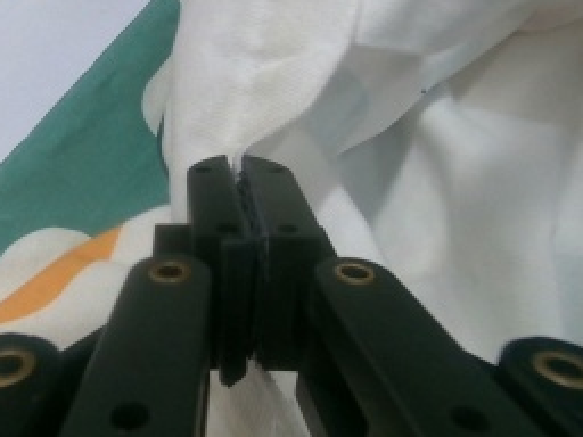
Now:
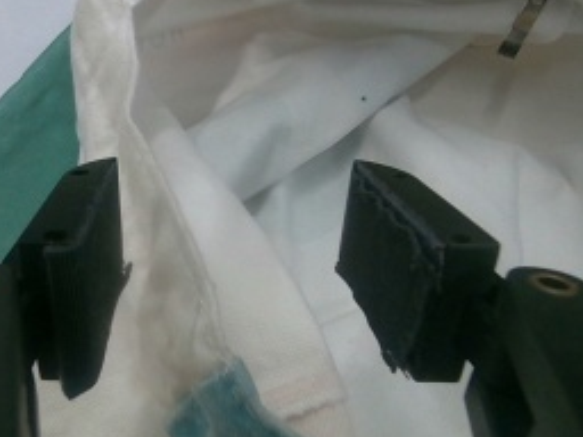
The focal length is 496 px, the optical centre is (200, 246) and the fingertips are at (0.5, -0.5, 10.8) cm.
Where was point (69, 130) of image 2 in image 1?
[135, 110]
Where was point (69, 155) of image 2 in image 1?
[136, 133]
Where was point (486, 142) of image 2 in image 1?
[525, 127]
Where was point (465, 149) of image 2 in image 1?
[504, 135]
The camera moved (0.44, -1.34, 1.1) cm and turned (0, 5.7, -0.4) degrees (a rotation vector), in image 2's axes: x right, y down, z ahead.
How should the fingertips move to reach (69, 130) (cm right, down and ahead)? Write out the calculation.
In image 1: (135, 110)
Lens distortion: small
Without the rotation = (135, 110) rotated by (0, -5.7, 0.4) degrees = (85, 107)
Disparity in y = 107 - 130 = -23 px
Pixels from centre = 107 - 246 = -139 px
Depth = (focal length * move down - pixels from centre * move ahead) / disparity = (496 * (-1.34) - (-139) * 1.1) / (-23) = (-664.64 - (-152.9)) / (-23) = -511.74 / (-23) = 22.2 cm
Right of the camera = (x - centre x) * depth / focal length = (69 - 200) * 22.2 / 496 = -5.9 cm
Down from the camera = (y - centre y) * depth / focal length = (130 - 246) * 22.2 / 496 = -5.2 cm
From the fingertips = (right, down, depth) - fingertips = (-5.9, -5.2, 22.2) - (0.5, -0.5, 10.8) = (-6.4, -4.7, 11.4) cm
Would the fingertips close on that exact spot? no
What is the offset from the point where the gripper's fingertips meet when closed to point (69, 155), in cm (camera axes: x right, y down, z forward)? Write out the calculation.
In image 1: (136, 133)
Lens distortion: small
Without the rotation = (136, 133) rotated by (0, -5.7, 0.4) degrees = (86, 130)
Disparity in y = 130 - 155 = -25 px
Pixels from centre = 130 - 246 = -116 px
Depth = (focal length * move down - pixels from centre * move ahead) / disparity = (496 * (-1.34) - (-116) * 1.1) / (-25) = (-664.64 - (-127.6)) / (-25) = -537.04 / (-25) = 21.5 cm
Right of the camera = (x - centre x) * depth / focal length = (69 - 200) * 21.5 / 496 = -5.7 cm
Down from the camera = (y - centre y) * depth / focal length = (155 - 246) * 21.5 / 496 = -3.9 cm
From the fingertips = (right, down, depth) - fingertips = (-5.7, -3.9, 21.5) - (0.5, -0.5, 10.8) = (-6.2, -3.4, 10.7) cm
Would the fingertips close on that exact spot? no
